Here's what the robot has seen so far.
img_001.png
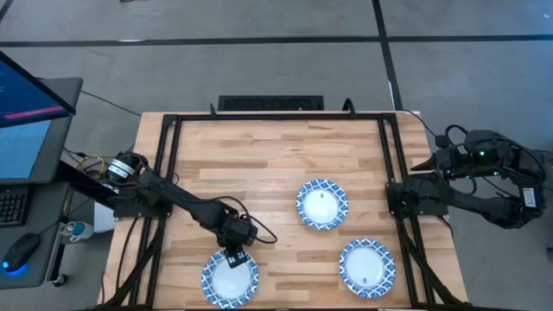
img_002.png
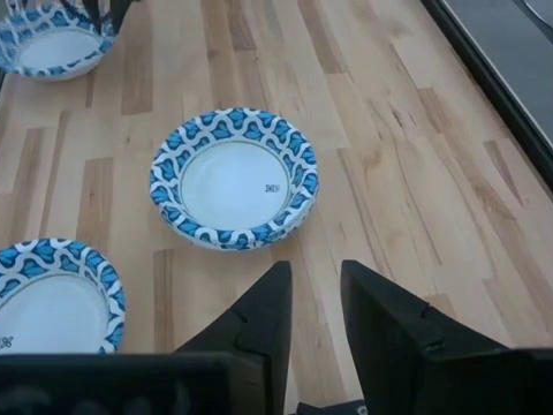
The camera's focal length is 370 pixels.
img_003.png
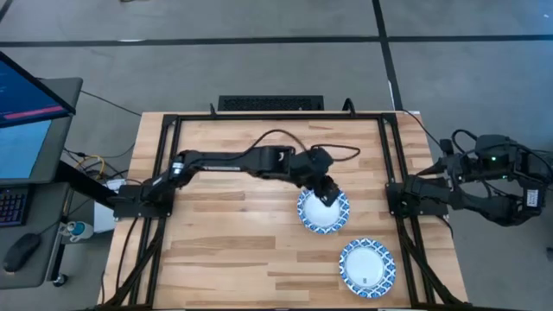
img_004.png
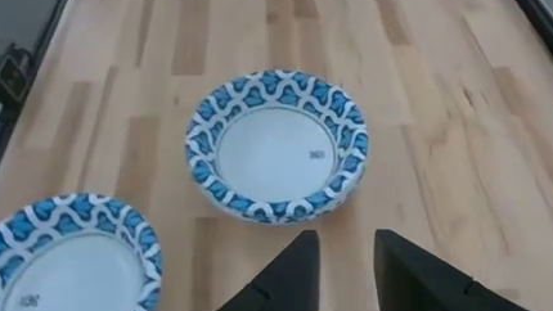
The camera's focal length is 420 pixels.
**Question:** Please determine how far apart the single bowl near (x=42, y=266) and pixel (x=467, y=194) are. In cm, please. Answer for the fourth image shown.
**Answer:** 44.0 cm

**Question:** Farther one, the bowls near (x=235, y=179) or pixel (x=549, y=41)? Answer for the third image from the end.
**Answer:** pixel (x=549, y=41)

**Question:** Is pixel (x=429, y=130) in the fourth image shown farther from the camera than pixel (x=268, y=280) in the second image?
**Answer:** yes

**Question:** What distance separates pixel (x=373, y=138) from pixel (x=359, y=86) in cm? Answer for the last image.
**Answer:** 9.0 cm

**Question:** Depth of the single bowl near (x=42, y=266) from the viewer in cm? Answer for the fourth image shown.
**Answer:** 41.4 cm

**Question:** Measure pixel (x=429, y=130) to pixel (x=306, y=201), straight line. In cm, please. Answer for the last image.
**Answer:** 20.8 cm

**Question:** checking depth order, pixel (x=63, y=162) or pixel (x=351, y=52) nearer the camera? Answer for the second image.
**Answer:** pixel (x=63, y=162)

